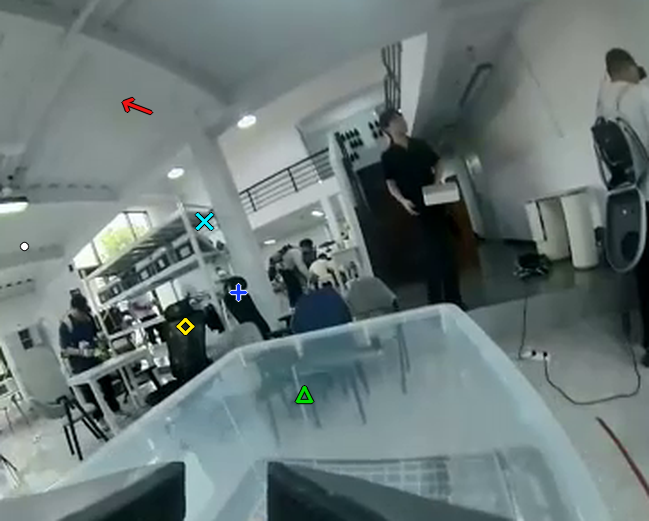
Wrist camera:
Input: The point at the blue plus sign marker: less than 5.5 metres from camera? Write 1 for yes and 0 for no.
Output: 1
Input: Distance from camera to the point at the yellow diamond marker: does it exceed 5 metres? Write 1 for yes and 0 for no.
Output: 0
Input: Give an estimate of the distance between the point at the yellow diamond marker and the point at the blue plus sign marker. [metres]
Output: 0.58 metres
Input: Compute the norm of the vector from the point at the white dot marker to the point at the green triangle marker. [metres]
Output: 4.74 metres
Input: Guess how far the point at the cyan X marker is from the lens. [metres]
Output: 2.67 metres
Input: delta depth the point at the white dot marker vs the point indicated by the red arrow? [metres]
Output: 0.66 metres
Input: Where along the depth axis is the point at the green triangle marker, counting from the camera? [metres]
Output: 0.51 metres
